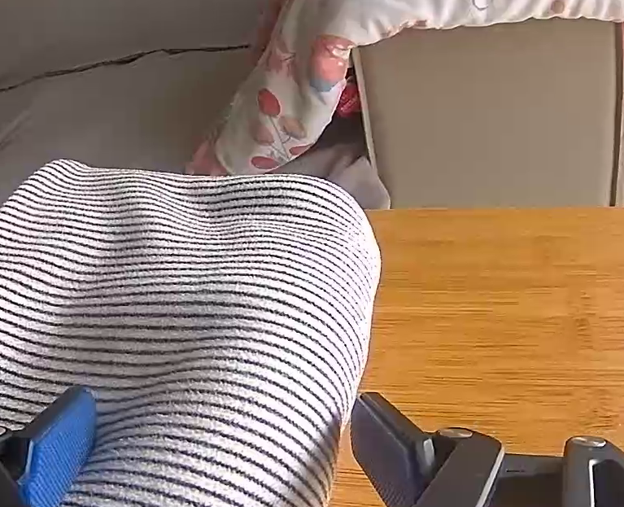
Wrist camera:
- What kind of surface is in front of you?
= A wooden tabletop
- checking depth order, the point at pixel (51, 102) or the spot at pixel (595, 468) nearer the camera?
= spot at pixel (595, 468)
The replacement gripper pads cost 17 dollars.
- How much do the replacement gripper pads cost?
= 17 dollars
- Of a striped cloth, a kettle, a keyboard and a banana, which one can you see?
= Cloth
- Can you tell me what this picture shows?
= Your gripper is at a piece of black-and-white striped fabric over a wooden surface, with a floral-patterned fabric item and grey and beige surfaces behind it.
